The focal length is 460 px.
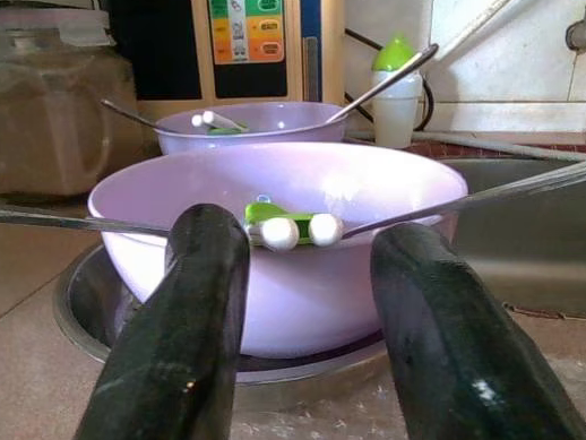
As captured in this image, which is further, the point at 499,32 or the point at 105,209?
the point at 499,32

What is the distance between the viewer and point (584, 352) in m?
0.185

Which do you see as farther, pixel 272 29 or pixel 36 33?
pixel 272 29

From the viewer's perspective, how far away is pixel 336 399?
16.1 centimetres

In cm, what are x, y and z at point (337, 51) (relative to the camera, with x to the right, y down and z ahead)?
(4.2, -15.9, 42.9)

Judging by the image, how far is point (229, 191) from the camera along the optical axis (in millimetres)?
244

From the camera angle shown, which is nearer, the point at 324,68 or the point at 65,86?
the point at 65,86

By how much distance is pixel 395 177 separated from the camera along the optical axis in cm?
22.1

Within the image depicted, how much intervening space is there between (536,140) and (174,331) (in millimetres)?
563

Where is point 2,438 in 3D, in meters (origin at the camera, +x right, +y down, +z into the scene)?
(-0.100, 0.075, 0.154)

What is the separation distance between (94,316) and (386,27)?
1.625ft

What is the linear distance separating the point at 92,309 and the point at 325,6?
33.3 cm

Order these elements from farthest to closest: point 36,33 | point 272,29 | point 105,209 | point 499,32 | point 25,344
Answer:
point 499,32, point 272,29, point 36,33, point 25,344, point 105,209

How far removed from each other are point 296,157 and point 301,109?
0.154 m

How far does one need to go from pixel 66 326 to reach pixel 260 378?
0.230 ft

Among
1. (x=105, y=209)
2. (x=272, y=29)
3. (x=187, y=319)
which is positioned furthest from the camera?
(x=272, y=29)

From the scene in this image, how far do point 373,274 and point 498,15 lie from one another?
53.6 centimetres

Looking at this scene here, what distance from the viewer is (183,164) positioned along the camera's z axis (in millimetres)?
239

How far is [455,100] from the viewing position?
0.567m

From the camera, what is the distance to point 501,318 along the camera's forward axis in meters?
0.066

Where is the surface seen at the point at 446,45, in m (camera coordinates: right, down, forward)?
(0.180, -0.205, 0.538)

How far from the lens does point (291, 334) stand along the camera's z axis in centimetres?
13.8

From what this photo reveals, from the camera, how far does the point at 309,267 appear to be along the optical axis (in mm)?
134
